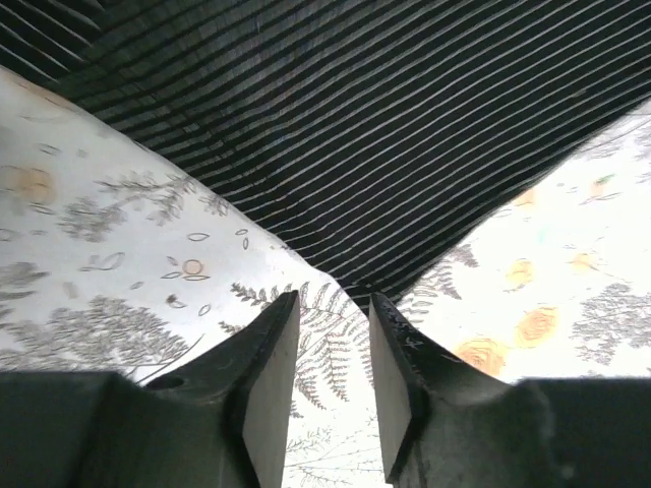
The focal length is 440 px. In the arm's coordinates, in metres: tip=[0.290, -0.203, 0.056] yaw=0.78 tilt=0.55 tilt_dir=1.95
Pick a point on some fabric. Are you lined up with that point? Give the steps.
Fabric: pixel (367, 117)
Spot straight below the gripper: (307, 250)
Gap right in the image ≈ 0.025 m
Gap up in the image ≈ 0.057 m
Image right, in the arm's axes = (cos(yaw), sin(yaw)) = (cos(0.78), sin(0.78)) = (0.711, 0.703)
Image up, in the arm's axes = (-sin(yaw), cos(yaw)) = (-0.703, 0.711)
Move = gap right × image right + gap up × image up = 0.025 × (0.711, 0.703) + 0.057 × (-0.703, 0.711) = (-0.022, 0.058) m
Goal = tip + move = (0.290, -0.203) + (-0.022, 0.058) = (0.268, -0.145) m
Length of the move = √((-0.022)² + 0.058²) = 0.062 m
Lined up (within 0.02 m)? 0.062 ≥ 0.02, so no
